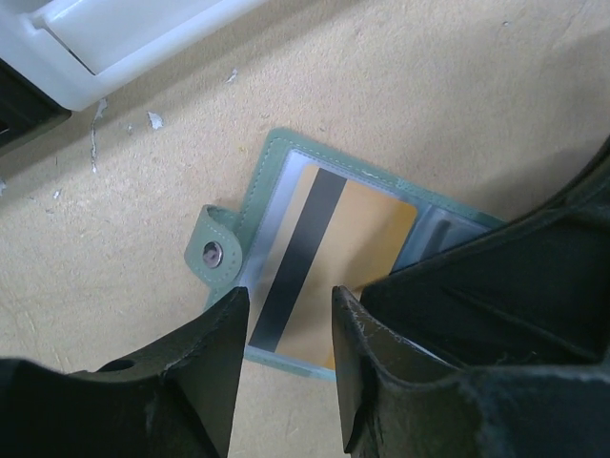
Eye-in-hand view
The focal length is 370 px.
The z-distance from the camera to the surface at (49, 295) is 0.166 m.
Relative to the surface at (438, 349), the surface at (312, 399) is further back by 0.054 m.
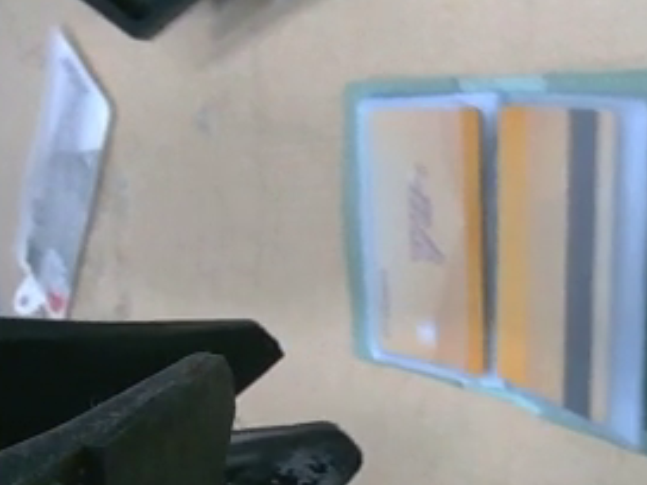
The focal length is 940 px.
The z-distance from the camera to the surface at (17, 20) is 0.635 m.
Relative to the surface at (398, 13), the surface at (319, 262) is further back by 0.057 m.
